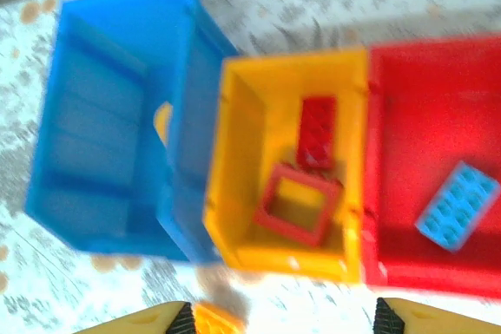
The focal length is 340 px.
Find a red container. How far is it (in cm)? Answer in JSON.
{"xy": [470, 100], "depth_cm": 28.9}
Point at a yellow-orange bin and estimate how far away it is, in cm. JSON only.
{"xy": [265, 90], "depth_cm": 31.6}
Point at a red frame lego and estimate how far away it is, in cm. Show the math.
Location: (331, 188)
Edges: (264, 191), (331, 216)
Size in the image = √((331 - 264)² + (216 - 191)²) = 72 px
Physical size ≈ 6.4 cm
Distance = focal length × physical size / size in the image = 340 × 6.4 / 72 = 30.2 cm
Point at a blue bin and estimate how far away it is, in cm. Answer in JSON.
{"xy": [141, 47], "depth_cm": 37.2}
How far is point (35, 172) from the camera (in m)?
0.293
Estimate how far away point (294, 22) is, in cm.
36.2
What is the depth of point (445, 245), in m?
0.262
